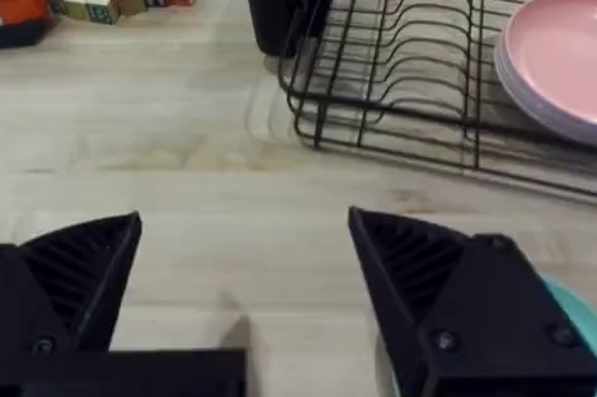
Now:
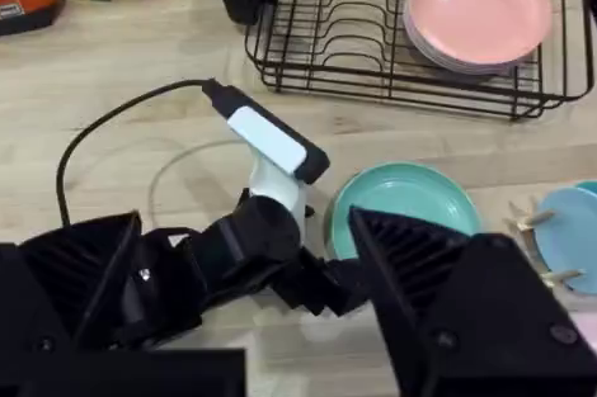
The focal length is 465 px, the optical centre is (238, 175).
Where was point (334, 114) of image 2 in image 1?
[395, 186]
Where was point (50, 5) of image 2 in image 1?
[37, 19]
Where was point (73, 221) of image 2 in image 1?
out of view
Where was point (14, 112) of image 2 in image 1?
out of view
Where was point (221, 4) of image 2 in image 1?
[250, 37]
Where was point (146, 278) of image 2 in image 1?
out of view
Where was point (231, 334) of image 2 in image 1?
out of view
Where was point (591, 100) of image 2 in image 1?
out of view
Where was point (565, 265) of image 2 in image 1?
out of view
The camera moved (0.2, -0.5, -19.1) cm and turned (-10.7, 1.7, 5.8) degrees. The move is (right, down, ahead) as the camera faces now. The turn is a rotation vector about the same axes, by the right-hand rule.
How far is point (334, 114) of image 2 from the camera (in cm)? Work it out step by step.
In image 1: (395, 186)
Lens distortion: small
With the camera's turn undone = (395, 186) rotated by (10.7, -1.7, -5.8) degrees = (378, 83)
Disparity in x = 378 - 334 = 44 px
Pixels from centre = 378 - 238 = 140 px
Depth = (focal length × move right - pixels from centre × move ahead) / disparity = (465 × 0.2 - 140 × (-19.1)) / 44 = (93 - (-2674)) / 44 = 2767 / 44 = 62.9 cm
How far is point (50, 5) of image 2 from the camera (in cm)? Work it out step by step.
In image 1: (37, 19)
Lens distortion: small
With the camera's turn undone = (37, 19) rotated by (10.7, -1.7, -5.8) degrees = (-18, -63)
Disparity in x = -18 - 50 = -68 px
Pixels from centre = -18 - 238 = -256 px
Depth = (focal length × move right - pixels from centre × move ahead) / disparity = (465 × 0.2 - (-256) × (-19.1)) / (-68) = (93 - 4889.6) / (-68) = -4796.6 / (-68) = 70.5 cm
